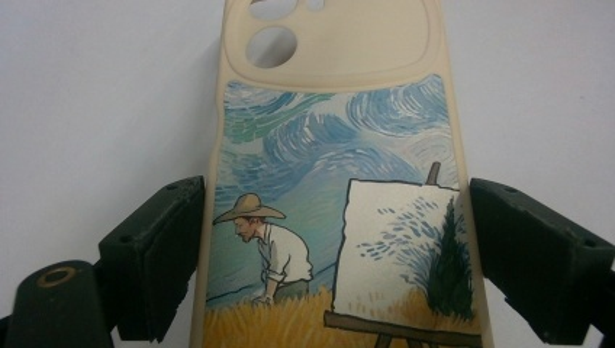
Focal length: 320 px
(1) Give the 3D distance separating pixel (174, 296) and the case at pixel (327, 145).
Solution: Around 5 cm.
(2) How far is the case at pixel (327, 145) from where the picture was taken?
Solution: Around 9 cm.
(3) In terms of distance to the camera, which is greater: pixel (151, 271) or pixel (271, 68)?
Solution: Pixel (271, 68).
